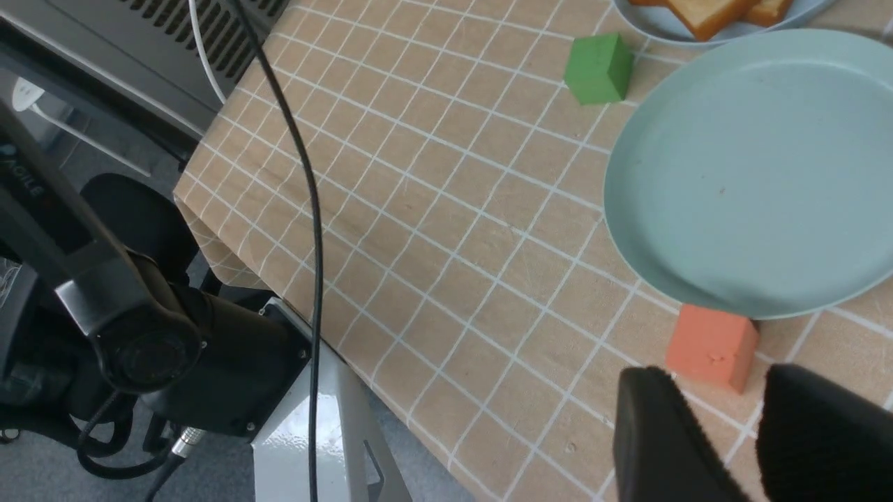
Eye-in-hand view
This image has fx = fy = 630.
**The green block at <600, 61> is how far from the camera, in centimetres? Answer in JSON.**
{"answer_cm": 44.1}

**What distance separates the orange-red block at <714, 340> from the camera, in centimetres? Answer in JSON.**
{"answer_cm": 33.1}

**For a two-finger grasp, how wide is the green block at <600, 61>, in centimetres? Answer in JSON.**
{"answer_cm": 4.9}

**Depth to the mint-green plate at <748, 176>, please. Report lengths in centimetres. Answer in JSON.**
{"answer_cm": 38.6}

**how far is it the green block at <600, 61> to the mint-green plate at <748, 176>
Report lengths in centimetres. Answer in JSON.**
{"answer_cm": 13.0}

